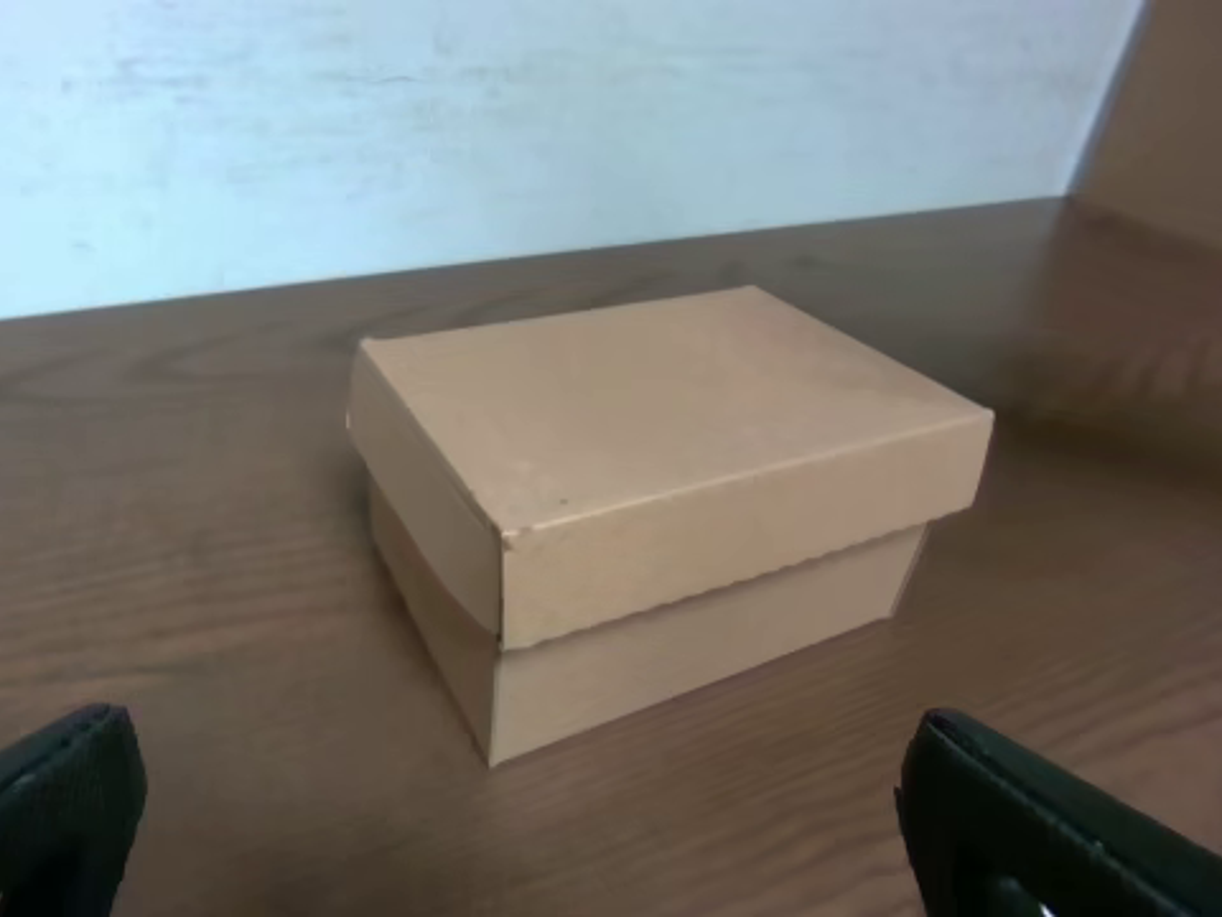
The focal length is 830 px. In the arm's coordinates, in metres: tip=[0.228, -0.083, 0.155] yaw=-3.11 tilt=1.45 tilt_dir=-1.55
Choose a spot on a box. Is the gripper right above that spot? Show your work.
Box: at (665, 469)
Where the gripper would land: below the image
Error right in the image: about 0.051 m
Error up in the image: about 0.149 m
Image right, in the arm's axes = (cos(yaw), sin(yaw)) = (cos(-3.11), sin(-3.11)) = (-1.000, -0.032)
Image up, in the arm's axes = (-sin(yaw), cos(yaw)) = (0.032, -1.000)
Move = error right * image right + error up * image up = 0.051 * (-1.000, -0.032) + 0.149 * (0.032, -1.000) = (-0.046, -0.151) m
Goal = tip + move = (0.228, -0.083) + (-0.046, -0.151) = (0.182, -0.234) m
Distance to move = sqrt((-0.046)^2 + (-0.151)^2) = 0.158 m
Lined up (within 0.02 m)? 0.158 >= 0.02, so no
